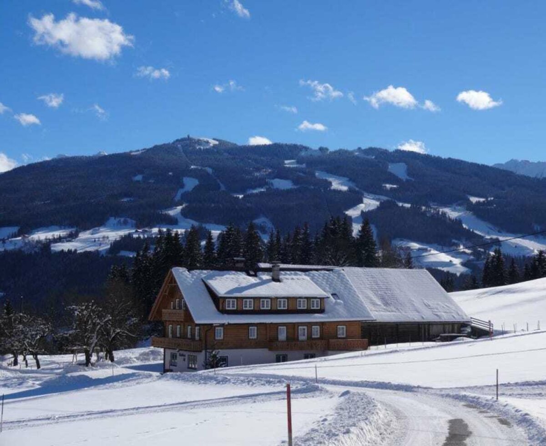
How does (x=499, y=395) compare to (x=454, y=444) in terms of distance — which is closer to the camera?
(x=454, y=444)

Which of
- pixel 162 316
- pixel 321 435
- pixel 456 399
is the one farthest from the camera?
pixel 162 316

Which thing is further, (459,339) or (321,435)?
(459,339)

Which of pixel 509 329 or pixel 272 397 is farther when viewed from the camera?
pixel 509 329

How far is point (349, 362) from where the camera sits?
1807 inches

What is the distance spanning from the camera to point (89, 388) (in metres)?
37.4

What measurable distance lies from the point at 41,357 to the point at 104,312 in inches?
558

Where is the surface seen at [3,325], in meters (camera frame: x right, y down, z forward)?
(-31.76, 12.03, 75.88)

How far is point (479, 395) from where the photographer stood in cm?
2550

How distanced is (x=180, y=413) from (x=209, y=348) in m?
29.9

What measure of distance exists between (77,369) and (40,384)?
47.4 feet

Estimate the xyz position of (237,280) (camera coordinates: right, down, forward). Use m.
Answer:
(-3.28, 5.29, 59.22)

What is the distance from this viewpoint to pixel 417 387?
29.8 metres

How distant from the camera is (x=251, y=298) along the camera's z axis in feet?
187

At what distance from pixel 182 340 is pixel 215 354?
4490 millimetres

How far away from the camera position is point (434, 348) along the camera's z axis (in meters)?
53.7

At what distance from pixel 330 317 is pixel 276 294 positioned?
5675 mm

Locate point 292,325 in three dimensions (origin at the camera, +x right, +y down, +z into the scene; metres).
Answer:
(1.78, 9.19, 57.94)

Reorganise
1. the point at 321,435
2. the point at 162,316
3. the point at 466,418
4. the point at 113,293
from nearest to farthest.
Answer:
1. the point at 321,435
2. the point at 466,418
3. the point at 162,316
4. the point at 113,293

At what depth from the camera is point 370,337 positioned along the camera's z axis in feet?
206

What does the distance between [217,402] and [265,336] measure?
2993cm

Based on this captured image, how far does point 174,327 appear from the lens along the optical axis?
195 ft

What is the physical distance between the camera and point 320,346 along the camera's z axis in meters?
57.6
